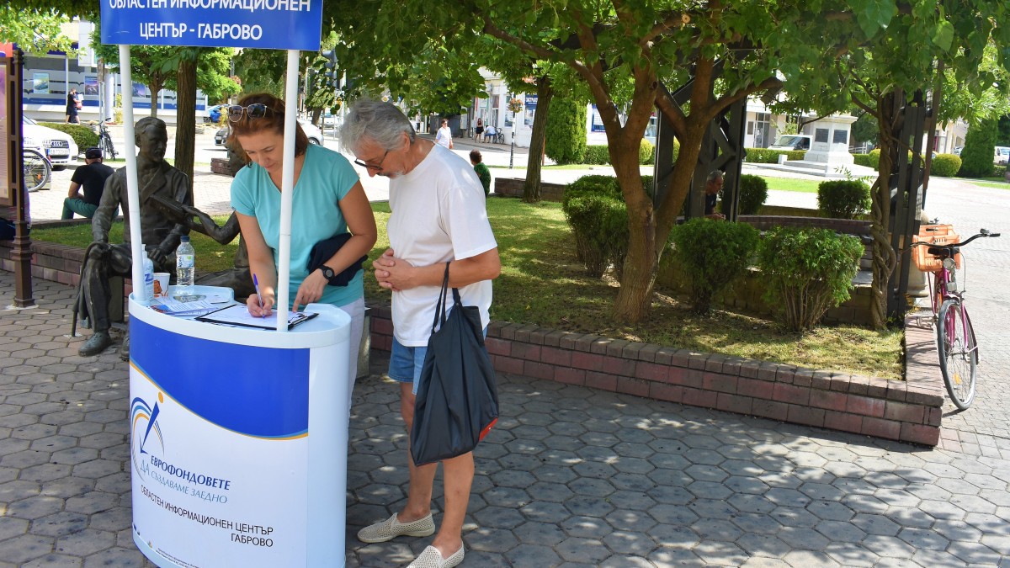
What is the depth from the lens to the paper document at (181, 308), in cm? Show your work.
Opposite edges: (151, 304), (218, 309)
Actual span across the line of sight ≈ 26.7 cm
Span in pixels = √((218 - 151)² + (309 - 304)²) = 67 px
Focal length ≈ 880 px
Depth = focal length · actual span / span in pixels = 880 · 26.7 / 67 = 350.7 cm
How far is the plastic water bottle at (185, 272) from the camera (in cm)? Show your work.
Opposite edges: (181, 236), (186, 302)
Actual span across the line of sight ≈ 30.7 cm
Span in pixels = √((186 - 181)² + (302 - 236)²) = 66 px
Depth = focal length · actual span / span in pixels = 880 · 30.7 / 66 = 409.3 cm
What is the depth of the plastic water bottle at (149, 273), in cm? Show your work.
Opposite edges: (144, 245), (146, 301)
Actual span across the line of sight ≈ 24.9 cm
Span in pixels = √((146 - 144)² + (301 - 245)²) = 56 px
Depth = focal length · actual span / span in pixels = 880 · 24.9 / 56 = 391.3 cm
